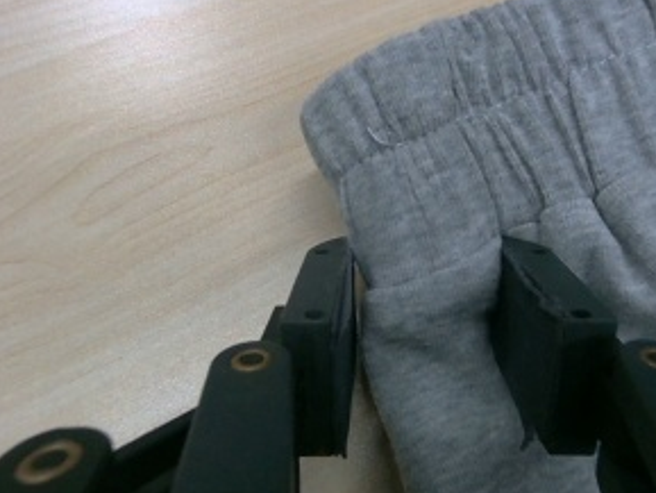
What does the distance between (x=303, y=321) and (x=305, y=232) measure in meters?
0.056

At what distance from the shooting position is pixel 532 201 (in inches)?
3.36

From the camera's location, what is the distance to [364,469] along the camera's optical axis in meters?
0.103

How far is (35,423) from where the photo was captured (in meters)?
0.111

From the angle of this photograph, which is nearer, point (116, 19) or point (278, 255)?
point (278, 255)

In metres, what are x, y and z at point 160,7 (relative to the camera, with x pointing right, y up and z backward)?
(-0.050, 0.072, -0.154)

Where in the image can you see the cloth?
(641, 201)

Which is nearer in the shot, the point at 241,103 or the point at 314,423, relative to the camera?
the point at 314,423

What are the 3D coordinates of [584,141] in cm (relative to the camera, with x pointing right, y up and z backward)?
(4.8, 2.0, -8.7)

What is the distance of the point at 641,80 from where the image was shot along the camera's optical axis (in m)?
0.089

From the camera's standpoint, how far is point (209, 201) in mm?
128

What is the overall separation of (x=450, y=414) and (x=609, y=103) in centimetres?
6.6

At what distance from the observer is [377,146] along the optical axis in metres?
0.090

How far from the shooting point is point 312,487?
103mm

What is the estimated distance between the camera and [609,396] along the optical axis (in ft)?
0.200

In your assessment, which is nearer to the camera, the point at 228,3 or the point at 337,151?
the point at 337,151

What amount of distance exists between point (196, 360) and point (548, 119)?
0.090m
